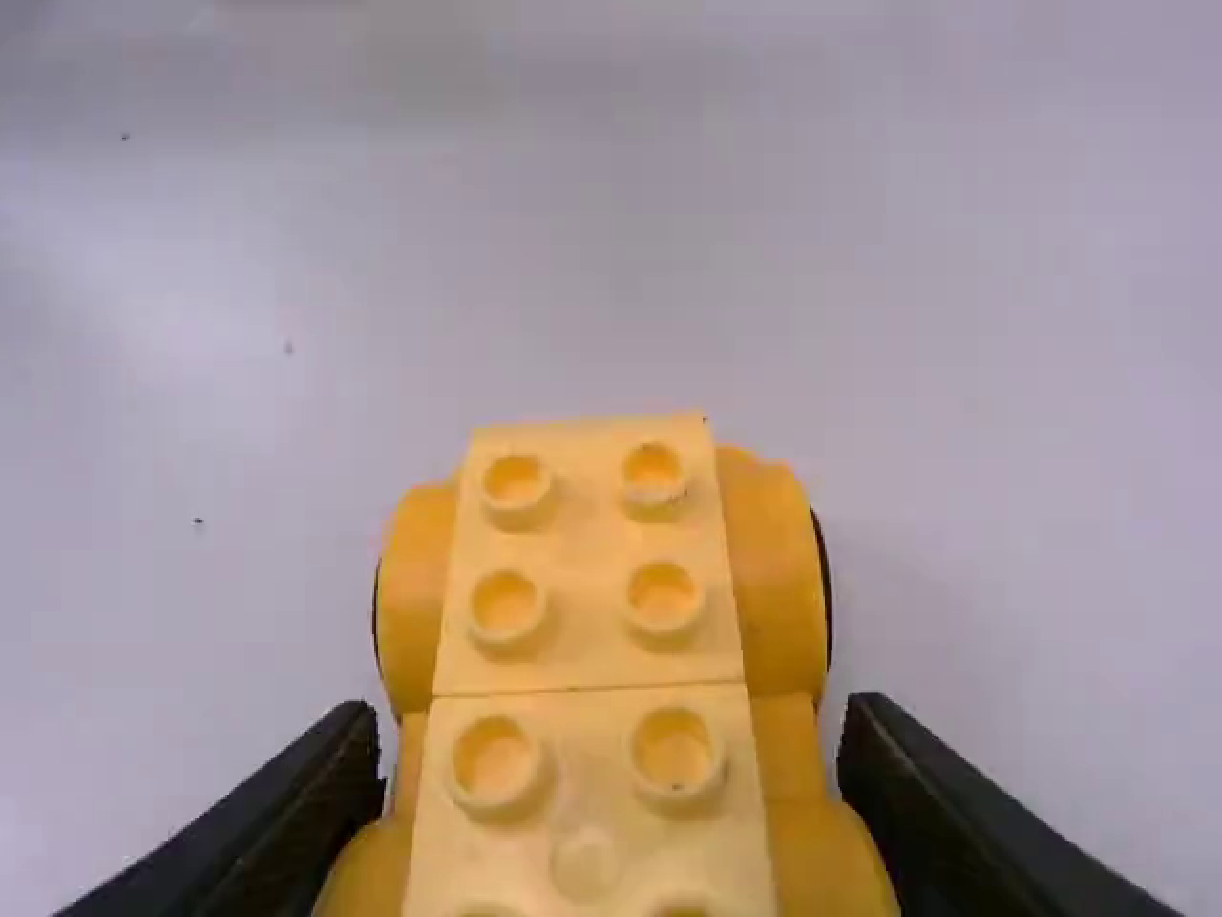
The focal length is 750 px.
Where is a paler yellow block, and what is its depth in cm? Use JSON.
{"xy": [587, 803], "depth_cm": 7.0}
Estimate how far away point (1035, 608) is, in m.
0.116
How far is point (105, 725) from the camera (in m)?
0.117
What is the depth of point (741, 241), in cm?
18.4
